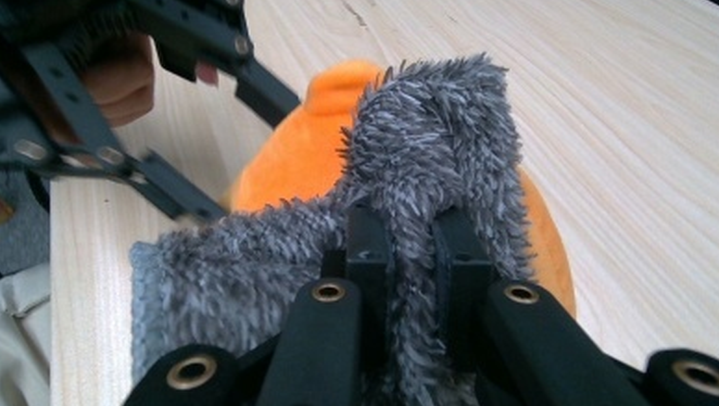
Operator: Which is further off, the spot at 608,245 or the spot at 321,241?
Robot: The spot at 608,245.
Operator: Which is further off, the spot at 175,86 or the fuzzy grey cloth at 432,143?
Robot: The spot at 175,86.
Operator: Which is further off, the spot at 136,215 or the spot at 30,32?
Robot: The spot at 136,215.
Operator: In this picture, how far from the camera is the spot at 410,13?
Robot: Depth: 38.1 centimetres.
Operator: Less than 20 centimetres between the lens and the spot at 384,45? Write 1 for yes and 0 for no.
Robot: 0
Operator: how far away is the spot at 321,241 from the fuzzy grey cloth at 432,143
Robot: About 3.4 centimetres.
